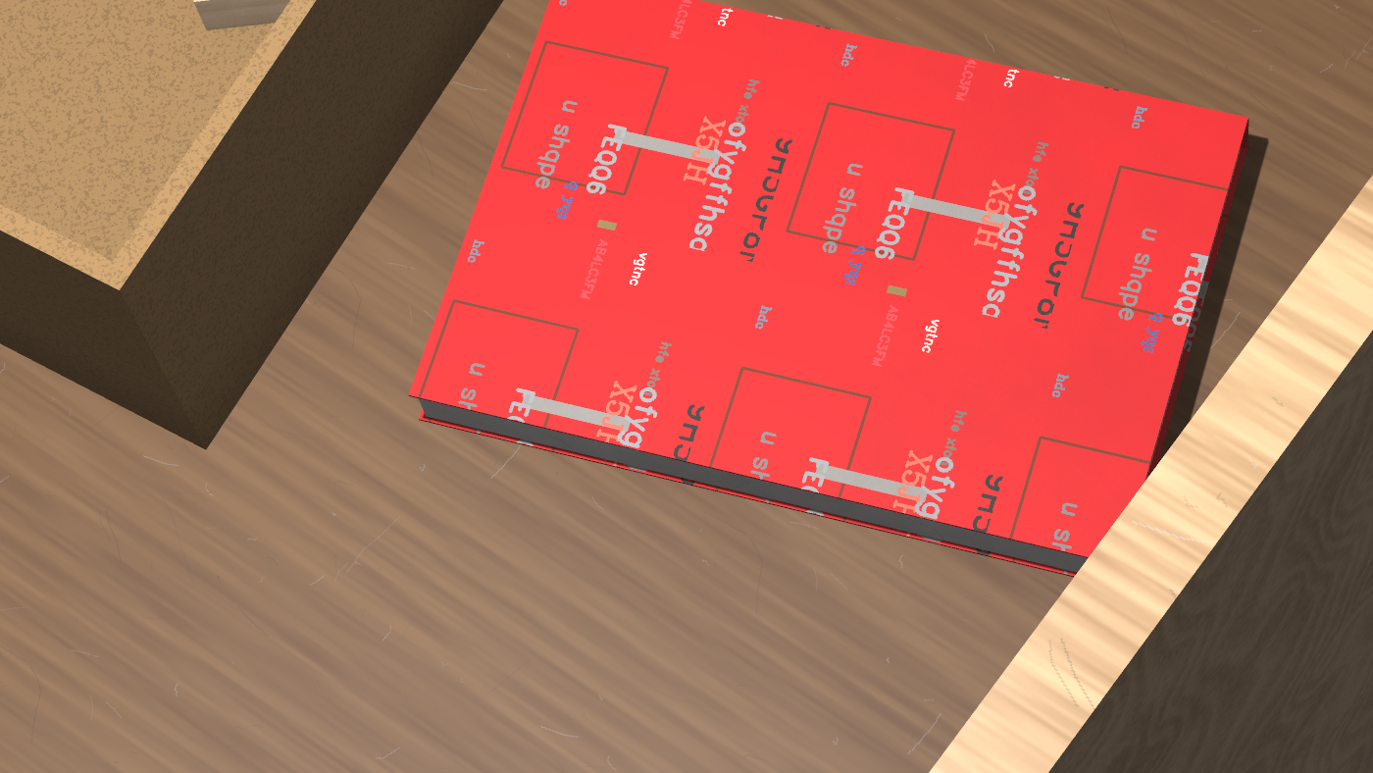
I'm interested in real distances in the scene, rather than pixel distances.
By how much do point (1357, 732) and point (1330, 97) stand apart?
1.035 feet

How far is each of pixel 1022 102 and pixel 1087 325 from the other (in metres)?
0.083

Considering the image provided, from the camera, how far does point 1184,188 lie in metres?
1.367

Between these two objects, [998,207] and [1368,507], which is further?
[998,207]

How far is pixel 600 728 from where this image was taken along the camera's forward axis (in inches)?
52.56

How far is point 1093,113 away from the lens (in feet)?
4.533

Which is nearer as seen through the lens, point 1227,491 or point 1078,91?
point 1227,491

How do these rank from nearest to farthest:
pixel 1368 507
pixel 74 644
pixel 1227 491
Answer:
pixel 1227 491, pixel 1368 507, pixel 74 644

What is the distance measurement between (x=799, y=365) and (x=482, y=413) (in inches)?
4.03

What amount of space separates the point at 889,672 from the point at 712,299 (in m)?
0.134

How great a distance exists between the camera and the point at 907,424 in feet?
4.409

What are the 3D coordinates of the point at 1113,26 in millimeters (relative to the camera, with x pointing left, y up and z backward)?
(-141, 119, -1417)

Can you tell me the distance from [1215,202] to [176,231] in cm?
33.0

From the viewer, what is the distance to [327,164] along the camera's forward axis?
4.518ft

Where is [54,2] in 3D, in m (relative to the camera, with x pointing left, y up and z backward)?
(0.216, 0.131, -1.464)

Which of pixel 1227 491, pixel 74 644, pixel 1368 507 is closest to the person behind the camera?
pixel 1227 491

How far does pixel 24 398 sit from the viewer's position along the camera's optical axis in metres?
1.406

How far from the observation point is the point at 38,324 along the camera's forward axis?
136.7cm

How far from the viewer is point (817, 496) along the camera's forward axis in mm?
1346

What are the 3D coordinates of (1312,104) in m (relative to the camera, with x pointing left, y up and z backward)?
(-0.204, 0.092, -1.396)

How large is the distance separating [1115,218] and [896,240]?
70 millimetres

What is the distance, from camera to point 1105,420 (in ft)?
4.386

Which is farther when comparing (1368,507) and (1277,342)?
(1368,507)
